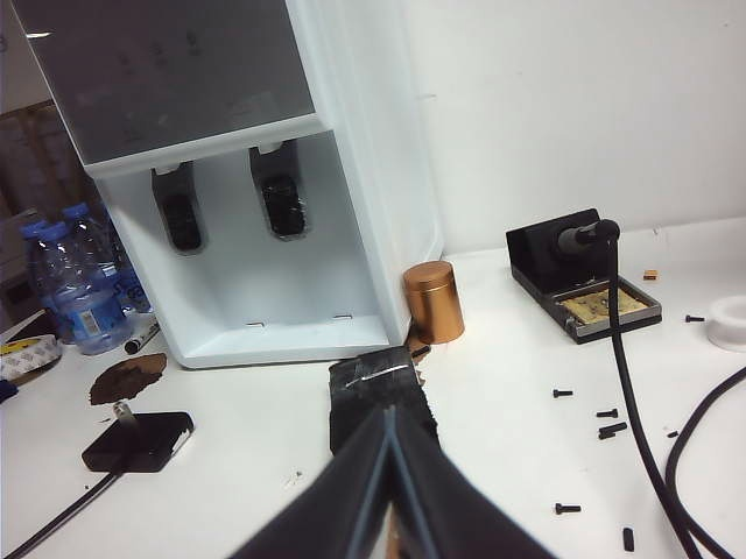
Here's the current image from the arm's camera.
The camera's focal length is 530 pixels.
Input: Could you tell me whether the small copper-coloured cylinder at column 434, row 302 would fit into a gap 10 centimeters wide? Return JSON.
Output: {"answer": true}
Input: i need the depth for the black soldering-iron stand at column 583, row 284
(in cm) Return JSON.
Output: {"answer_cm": 48.6}
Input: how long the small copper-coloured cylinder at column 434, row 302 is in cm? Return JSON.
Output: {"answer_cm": 7.5}
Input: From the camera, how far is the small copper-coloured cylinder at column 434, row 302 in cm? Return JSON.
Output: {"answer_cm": 46.1}
